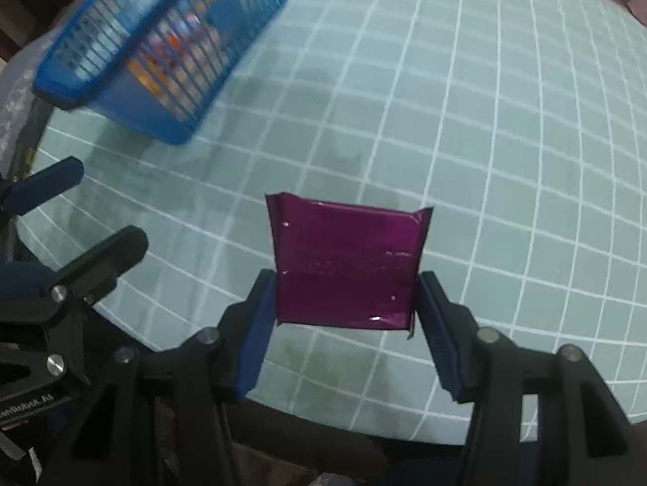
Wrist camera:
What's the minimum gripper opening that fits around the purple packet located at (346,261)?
about 55 mm
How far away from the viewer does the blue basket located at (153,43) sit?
about 156 mm
